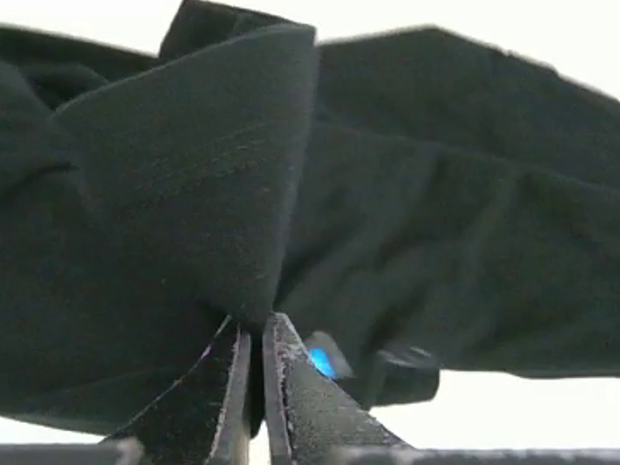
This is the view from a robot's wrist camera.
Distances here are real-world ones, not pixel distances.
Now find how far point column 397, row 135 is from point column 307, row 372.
Around 0.314 meters.
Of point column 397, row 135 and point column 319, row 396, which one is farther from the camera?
Point column 397, row 135.
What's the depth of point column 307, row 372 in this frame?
Around 0.105 meters.
